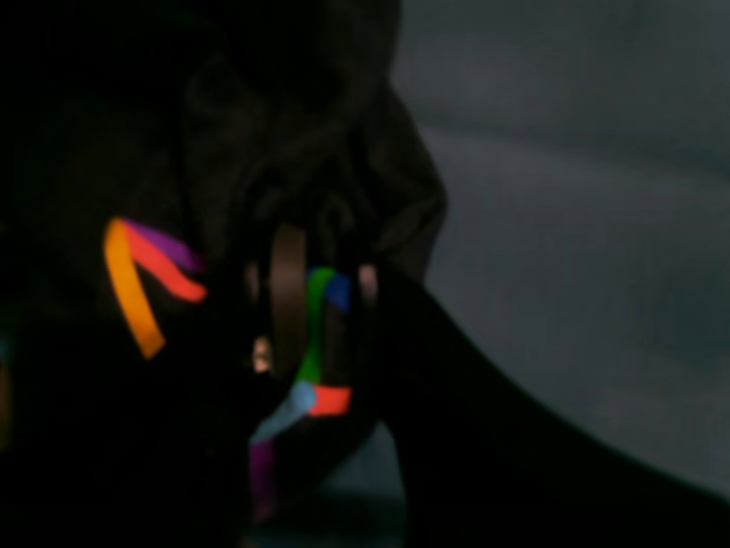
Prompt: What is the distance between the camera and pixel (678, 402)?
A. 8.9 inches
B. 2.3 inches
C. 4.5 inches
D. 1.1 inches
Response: C

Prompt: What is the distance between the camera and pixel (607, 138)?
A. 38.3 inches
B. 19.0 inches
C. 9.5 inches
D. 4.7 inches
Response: D

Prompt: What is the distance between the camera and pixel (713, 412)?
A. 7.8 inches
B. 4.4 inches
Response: B

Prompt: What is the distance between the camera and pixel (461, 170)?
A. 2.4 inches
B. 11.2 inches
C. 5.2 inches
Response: C

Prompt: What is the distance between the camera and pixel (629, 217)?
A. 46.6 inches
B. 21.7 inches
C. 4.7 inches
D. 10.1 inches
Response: C

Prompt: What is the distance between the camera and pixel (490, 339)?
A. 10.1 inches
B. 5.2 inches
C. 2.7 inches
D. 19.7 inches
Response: B

